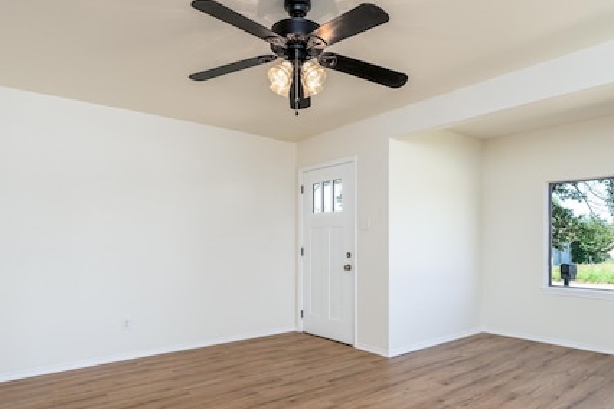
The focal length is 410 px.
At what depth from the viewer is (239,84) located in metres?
3.53

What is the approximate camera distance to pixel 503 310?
5.19 metres

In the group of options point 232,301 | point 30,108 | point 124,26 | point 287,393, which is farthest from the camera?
point 232,301

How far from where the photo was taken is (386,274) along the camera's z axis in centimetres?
430

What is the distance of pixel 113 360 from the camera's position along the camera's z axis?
4019 millimetres

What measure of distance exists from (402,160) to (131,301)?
3.21m

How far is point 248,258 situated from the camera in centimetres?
509

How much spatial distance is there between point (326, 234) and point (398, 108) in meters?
1.72

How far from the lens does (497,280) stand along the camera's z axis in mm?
5286

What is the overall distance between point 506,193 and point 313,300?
282 centimetres

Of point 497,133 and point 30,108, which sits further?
point 497,133

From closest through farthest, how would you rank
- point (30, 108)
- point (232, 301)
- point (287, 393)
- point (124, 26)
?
1. point (124, 26)
2. point (287, 393)
3. point (30, 108)
4. point (232, 301)

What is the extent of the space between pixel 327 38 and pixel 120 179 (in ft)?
9.65

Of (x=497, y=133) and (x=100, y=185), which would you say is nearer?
(x=100, y=185)

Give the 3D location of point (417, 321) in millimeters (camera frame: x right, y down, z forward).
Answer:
(1233, 1319, 4504)

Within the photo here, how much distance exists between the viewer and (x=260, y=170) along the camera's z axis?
5.30 metres

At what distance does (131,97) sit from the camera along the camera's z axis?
3918 mm

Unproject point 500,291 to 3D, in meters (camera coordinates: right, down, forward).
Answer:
(2.51, 1.14, 5.24)

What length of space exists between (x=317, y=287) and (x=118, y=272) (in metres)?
2.31

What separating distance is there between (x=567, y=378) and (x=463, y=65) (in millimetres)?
2831

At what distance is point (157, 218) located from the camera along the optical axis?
14.5 ft

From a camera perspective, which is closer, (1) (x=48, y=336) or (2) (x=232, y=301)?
(1) (x=48, y=336)

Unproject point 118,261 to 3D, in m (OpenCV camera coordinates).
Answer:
(-1.90, 0.59, 4.15)
